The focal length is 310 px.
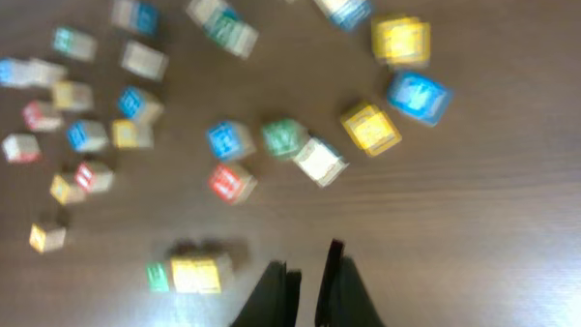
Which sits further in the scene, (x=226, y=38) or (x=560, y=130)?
(x=226, y=38)

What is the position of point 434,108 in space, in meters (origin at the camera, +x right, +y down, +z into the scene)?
(0.120, -0.045, 0.259)

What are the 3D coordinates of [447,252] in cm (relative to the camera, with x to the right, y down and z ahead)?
(14.5, 8.2, 28.8)

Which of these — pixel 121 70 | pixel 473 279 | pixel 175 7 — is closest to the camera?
pixel 473 279

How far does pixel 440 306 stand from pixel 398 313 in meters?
0.040

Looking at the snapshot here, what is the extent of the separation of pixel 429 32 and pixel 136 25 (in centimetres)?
31.7

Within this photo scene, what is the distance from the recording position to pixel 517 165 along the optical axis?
26.4cm

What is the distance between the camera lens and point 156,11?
38.2 centimetres

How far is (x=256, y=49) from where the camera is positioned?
340 mm

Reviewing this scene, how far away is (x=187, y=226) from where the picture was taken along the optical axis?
38.9 cm

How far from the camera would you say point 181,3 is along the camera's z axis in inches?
14.55

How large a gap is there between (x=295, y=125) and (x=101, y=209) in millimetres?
317

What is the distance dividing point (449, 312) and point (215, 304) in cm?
25.9

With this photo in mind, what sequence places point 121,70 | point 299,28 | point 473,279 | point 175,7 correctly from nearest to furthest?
1. point 473,279
2. point 299,28
3. point 175,7
4. point 121,70

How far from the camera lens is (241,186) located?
1.105ft

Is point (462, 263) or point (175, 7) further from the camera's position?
point (175, 7)

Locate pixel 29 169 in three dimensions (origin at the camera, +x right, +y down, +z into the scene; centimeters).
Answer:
(-40.7, 1.0, 48.5)

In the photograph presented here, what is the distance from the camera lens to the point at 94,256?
0.449 metres

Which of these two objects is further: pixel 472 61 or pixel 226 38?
pixel 226 38

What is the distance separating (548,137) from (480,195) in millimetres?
70

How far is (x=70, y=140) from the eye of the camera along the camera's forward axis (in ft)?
1.474

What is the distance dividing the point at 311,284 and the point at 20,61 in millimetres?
539

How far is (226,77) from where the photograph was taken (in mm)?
355
